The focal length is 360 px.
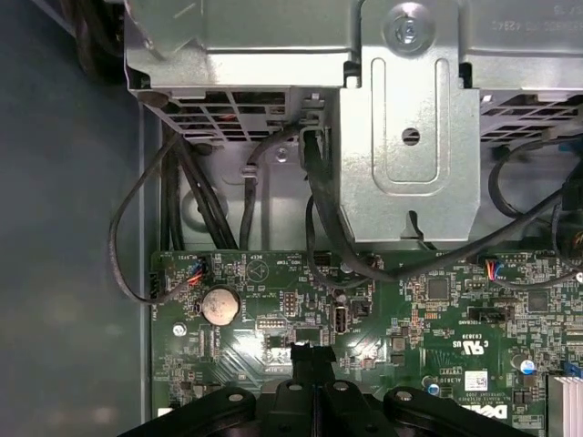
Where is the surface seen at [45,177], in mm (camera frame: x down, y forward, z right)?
(-15, 122, -84)

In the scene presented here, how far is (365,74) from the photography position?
0.124m

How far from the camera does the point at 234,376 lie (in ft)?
0.676

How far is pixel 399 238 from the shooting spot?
0.405ft

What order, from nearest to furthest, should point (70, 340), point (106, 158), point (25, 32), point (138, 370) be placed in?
point (25, 32)
point (70, 340)
point (106, 158)
point (138, 370)

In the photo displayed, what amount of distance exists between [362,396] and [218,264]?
0.393 feet

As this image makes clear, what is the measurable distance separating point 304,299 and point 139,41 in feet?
0.486

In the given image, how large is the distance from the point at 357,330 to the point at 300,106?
0.130 meters

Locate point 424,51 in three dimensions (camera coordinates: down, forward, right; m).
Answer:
(-0.059, 0.124, 0.046)

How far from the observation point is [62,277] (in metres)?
0.131

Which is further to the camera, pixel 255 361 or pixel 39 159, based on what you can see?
pixel 255 361

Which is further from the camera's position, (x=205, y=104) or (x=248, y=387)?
(x=248, y=387)

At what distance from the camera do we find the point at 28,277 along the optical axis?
0.114 meters

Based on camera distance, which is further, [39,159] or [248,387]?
[248,387]

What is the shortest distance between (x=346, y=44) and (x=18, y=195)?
4.62 inches

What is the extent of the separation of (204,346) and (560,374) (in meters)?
0.207

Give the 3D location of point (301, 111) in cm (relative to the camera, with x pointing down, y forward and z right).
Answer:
(-4.7, 15.3, 0.4)

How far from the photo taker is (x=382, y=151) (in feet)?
0.404

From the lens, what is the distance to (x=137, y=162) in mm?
192

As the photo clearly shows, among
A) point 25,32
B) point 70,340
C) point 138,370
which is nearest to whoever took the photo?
point 25,32

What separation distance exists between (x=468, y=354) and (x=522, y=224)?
8.0 centimetres

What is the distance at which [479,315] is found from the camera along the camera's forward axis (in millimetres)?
206

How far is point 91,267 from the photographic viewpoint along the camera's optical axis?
15.0cm
